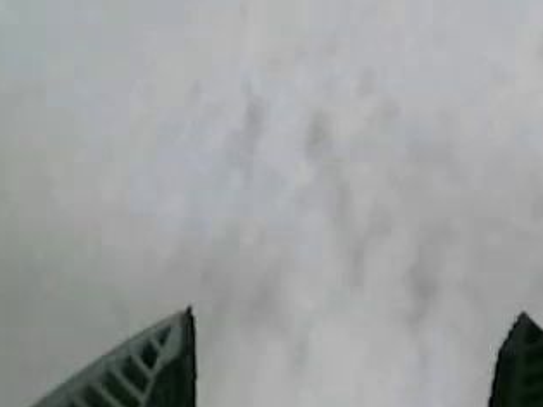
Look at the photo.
> How far is the spot at pixel column 174, row 168 from where the picture was taken?
a. 8.1 inches
b. 4.6 inches
c. 2.6 inches
d. 14.3 inches
a
> Is it the case that the spot at pixel column 535, row 369 is closer to the camera than the spot at pixel column 285, row 78?
a. Yes
b. No
a
> What's the z-distance of the spot at pixel column 47, row 161 from the camera?
a. 1.2 inches
b. 2.2 inches
c. 8.3 inches
d. 4.3 inches
c
> What's the camera's distance to the spot at pixel column 237, row 171?
a. 29.3 inches
b. 15.4 inches
c. 8.1 inches
c
> Give the depth of the spot at pixel column 350, row 114 relative to the camera.
a. 8.2 inches
b. 19.6 inches
c. 12.7 inches
d. 5.3 inches
a
> Q: distance between the spot at pixel column 285, row 78 and the spot at pixel column 107, row 144?
a. 1.3 inches
b. 2.0 inches
b
